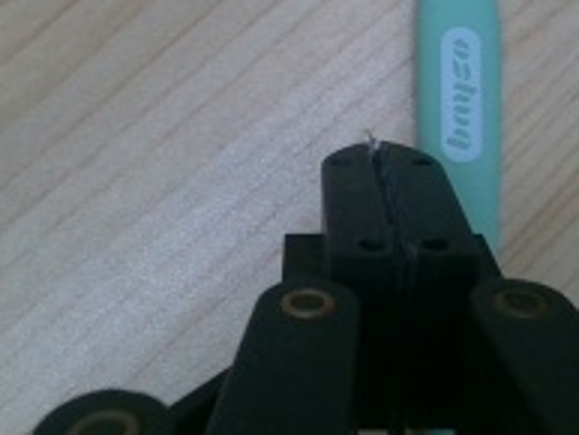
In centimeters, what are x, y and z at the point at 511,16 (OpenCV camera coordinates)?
(4.2, -3.8, 12.0)

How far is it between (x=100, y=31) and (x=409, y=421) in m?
0.091

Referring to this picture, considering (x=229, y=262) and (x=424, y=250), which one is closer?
(x=424, y=250)

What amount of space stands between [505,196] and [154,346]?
68 millimetres

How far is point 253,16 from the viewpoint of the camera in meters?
0.123

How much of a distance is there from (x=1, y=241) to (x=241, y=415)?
8.2 cm

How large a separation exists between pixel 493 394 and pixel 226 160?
68 millimetres

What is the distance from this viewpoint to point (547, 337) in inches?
2.62

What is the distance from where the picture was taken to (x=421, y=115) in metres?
0.116

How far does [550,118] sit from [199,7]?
0.228ft

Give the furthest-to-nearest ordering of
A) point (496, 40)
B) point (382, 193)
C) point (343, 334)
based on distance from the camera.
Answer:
point (496, 40) → point (382, 193) → point (343, 334)

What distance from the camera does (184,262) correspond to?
0.391 ft

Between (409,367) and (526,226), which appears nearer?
(409,367)

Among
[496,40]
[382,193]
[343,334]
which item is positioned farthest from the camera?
[496,40]

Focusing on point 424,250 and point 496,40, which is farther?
point 496,40

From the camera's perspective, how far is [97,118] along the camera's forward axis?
0.123 m

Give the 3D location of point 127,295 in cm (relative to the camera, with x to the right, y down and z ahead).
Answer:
(-2.9, 1.4, 11.9)

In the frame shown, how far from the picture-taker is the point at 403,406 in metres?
0.083

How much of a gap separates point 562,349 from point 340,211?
3.2 cm

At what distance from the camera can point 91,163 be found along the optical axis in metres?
0.122

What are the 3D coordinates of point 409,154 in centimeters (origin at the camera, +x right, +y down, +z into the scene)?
(1.8, -1.0, 9.8)

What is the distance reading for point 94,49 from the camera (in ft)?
0.409

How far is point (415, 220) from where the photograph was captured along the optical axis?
82 mm
